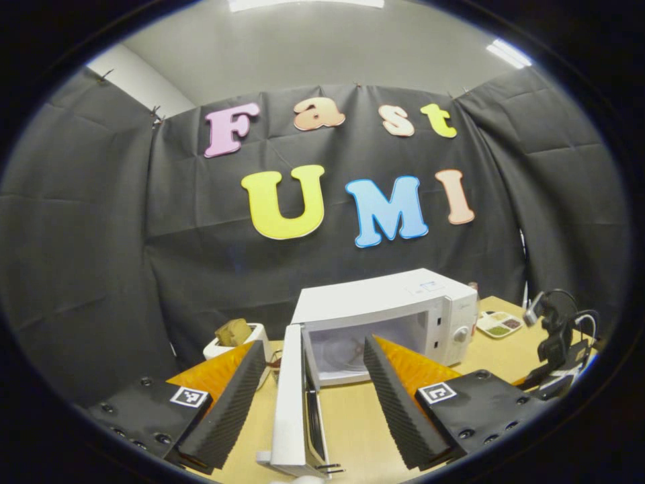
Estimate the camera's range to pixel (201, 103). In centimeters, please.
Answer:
Its depth is about 174.7 cm.
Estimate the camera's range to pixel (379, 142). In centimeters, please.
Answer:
Its depth is about 92.7 cm.
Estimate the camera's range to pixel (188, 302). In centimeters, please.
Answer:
Its depth is about 73.9 cm.
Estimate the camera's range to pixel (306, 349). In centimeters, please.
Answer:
Its depth is about 39.6 cm.
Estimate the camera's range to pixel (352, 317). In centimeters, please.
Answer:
Its depth is about 41.4 cm.
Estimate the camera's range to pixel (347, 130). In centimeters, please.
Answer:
Its depth is about 91.6 cm.
